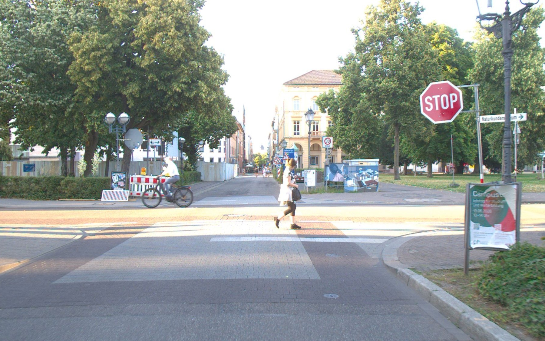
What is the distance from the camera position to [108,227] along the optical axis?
42.5ft

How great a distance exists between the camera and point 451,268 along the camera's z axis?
7118mm

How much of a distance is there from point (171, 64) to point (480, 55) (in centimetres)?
1690

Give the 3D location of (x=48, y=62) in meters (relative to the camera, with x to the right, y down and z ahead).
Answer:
(-10.80, -4.94, 23.57)

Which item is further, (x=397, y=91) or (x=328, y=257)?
(x=397, y=91)

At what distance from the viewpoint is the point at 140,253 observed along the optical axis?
8.93m

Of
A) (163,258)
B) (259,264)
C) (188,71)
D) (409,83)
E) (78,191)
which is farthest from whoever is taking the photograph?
(409,83)

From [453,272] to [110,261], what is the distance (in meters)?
5.51

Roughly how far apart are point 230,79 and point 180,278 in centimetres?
1981

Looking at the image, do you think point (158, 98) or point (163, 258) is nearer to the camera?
point (163, 258)

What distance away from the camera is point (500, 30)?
688 centimetres

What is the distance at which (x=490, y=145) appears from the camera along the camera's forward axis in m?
29.7

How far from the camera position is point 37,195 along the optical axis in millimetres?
22082

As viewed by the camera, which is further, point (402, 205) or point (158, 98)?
point (158, 98)

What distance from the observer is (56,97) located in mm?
24992

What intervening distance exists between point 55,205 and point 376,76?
26986 millimetres

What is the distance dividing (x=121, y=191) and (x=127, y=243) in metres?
12.6

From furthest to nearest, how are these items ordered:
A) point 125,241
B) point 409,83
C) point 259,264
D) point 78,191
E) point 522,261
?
point 409,83, point 78,191, point 125,241, point 259,264, point 522,261

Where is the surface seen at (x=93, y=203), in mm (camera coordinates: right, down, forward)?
(-7690, 1342, 21005)

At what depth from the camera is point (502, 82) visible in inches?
1060

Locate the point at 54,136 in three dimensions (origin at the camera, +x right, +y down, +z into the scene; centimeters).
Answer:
(-1779, -262, 3990)

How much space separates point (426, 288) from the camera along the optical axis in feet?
20.2

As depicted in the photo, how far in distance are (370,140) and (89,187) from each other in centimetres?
4338
